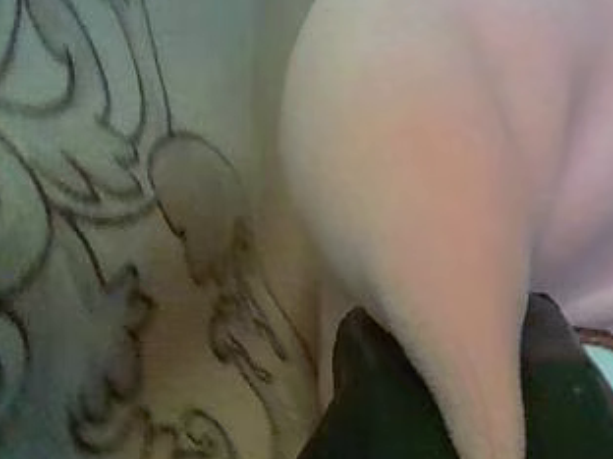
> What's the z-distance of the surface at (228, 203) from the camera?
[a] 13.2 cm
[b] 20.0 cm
a
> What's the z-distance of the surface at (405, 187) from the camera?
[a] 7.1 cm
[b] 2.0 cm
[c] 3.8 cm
a
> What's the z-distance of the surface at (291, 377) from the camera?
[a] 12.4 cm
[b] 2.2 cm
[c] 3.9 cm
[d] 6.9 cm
a
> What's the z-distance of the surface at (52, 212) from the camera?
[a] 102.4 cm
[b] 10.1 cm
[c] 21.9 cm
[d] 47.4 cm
b
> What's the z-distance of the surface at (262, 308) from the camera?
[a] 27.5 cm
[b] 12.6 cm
b
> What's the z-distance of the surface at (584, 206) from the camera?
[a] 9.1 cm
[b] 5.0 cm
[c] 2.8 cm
a
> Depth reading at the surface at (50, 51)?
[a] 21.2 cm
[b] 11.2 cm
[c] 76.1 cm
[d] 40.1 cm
b
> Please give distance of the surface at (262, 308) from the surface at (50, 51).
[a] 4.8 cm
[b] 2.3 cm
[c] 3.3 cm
a
